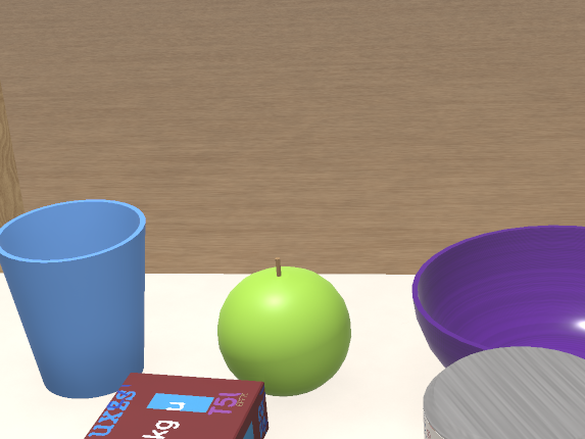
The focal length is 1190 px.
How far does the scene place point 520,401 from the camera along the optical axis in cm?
43.0

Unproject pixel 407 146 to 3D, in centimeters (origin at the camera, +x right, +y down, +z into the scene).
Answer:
(26.3, -16.6, 270.4)

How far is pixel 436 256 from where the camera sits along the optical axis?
660 millimetres

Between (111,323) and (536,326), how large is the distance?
240 millimetres

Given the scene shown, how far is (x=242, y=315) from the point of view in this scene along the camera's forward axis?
0.622 meters

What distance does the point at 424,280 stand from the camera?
2.117 feet

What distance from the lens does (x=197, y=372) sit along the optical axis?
0.682 meters

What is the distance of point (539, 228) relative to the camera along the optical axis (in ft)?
2.244

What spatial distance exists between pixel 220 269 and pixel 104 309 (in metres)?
1.558

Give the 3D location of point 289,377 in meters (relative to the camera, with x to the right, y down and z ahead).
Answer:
(-0.002, 0.082, 0.620)

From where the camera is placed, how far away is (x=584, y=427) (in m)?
0.412

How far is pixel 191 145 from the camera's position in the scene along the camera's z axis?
2828mm

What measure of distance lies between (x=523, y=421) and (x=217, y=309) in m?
0.356
